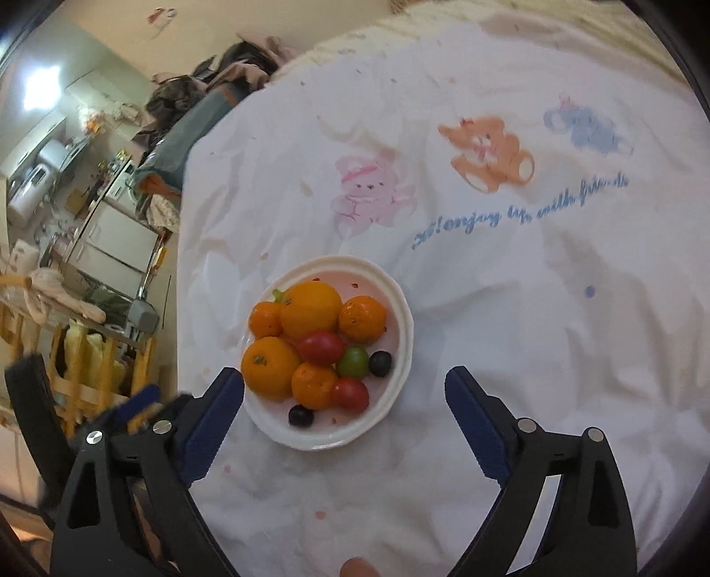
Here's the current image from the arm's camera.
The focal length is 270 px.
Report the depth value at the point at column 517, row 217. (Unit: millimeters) 217 mm
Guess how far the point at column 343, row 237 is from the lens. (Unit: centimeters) 32.0 cm
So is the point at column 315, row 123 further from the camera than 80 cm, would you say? no
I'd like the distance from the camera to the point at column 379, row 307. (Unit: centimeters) 24.2 cm
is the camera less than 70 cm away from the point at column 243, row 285 yes
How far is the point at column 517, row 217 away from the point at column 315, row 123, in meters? 0.391 m
